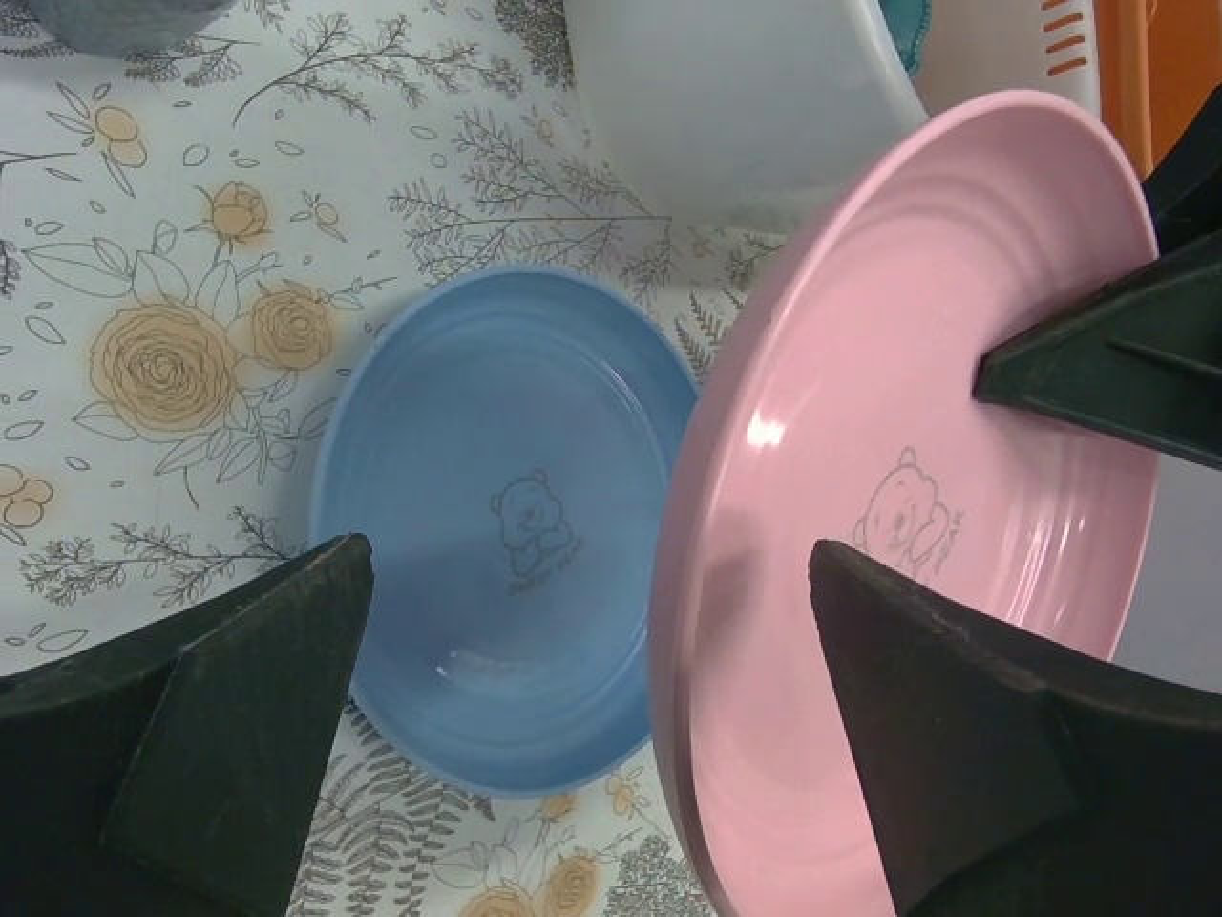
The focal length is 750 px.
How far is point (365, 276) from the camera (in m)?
0.267
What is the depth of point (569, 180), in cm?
33.6
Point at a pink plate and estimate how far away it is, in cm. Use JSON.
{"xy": [837, 428], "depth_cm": 16.9}
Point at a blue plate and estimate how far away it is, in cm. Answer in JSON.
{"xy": [503, 440], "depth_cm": 29.7}
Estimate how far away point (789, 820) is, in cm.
17.4
